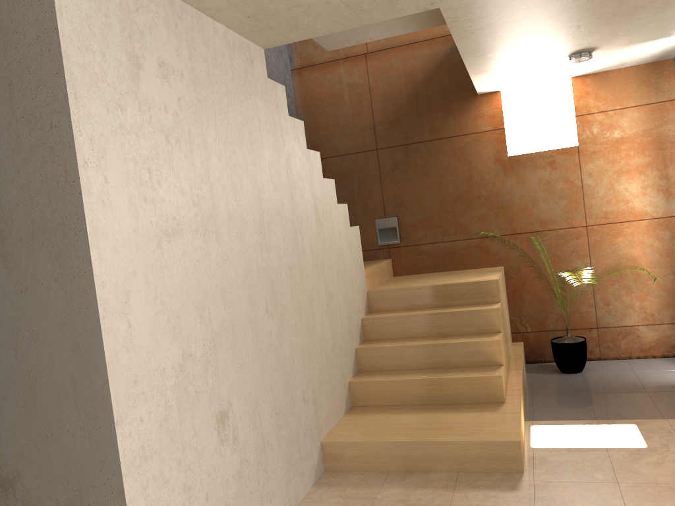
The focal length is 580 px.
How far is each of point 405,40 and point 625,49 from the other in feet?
6.68

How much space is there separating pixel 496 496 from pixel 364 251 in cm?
319

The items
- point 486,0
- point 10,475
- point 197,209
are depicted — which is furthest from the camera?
point 486,0

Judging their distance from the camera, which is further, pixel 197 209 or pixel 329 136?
pixel 329 136

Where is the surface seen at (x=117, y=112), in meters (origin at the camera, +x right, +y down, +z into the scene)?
(-0.77, -0.49, 2.05)

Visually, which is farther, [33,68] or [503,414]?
[503,414]

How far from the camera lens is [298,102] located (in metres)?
5.92

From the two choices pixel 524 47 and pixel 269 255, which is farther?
pixel 524 47

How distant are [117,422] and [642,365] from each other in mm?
4485

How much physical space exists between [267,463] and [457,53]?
412 cm

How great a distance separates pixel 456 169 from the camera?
5.49 m

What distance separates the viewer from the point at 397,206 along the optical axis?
5.69m

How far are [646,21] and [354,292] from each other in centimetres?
266

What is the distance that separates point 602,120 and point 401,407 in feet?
10.1

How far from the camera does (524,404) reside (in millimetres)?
4158

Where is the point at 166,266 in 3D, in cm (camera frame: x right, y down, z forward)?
(-65, 5, 222)

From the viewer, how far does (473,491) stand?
119 inches

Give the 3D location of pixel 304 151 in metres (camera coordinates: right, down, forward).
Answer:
(-0.21, -0.65, 3.76)

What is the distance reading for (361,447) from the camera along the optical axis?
11.3ft

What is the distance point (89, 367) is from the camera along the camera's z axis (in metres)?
1.89

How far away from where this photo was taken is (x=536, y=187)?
17.4 feet

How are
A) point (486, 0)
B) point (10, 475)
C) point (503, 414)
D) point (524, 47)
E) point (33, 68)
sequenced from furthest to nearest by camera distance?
point (524, 47)
point (503, 414)
point (486, 0)
point (10, 475)
point (33, 68)

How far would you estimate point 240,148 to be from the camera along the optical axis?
2912 millimetres
